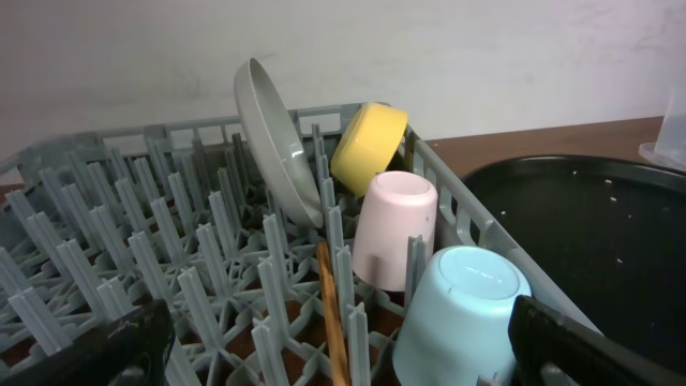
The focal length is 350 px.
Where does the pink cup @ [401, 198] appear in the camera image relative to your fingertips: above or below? above
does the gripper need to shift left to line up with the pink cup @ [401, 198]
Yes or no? no
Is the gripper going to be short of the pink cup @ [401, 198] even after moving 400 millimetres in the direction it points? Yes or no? no
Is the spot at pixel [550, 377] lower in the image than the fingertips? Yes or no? yes
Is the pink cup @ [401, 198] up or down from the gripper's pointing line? down
